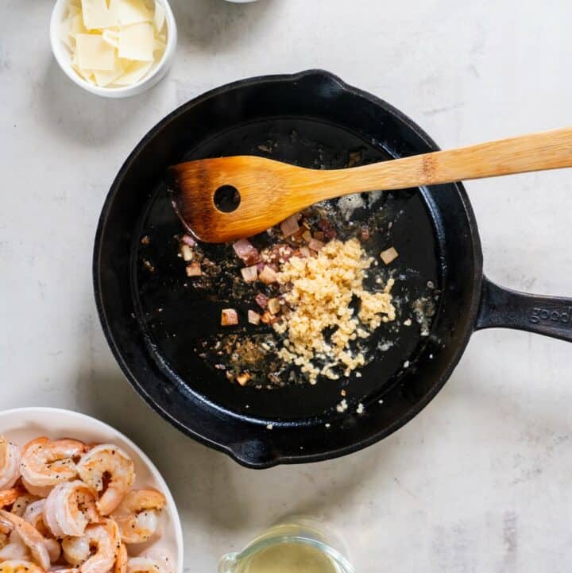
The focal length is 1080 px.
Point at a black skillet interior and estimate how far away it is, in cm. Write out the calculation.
Pixel: (193, 316)
Edges: (161, 122), (403, 421)
Span in the image = √((403 - 161)² + (421 - 122)²) = 385 px
Real span ≈ 26.0 cm
Depth = focal length · real span / span in the image = 1080 · 26.0 / 385 = 72.9 cm
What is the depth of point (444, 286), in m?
0.726
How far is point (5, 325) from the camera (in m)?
0.745
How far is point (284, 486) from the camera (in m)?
0.742
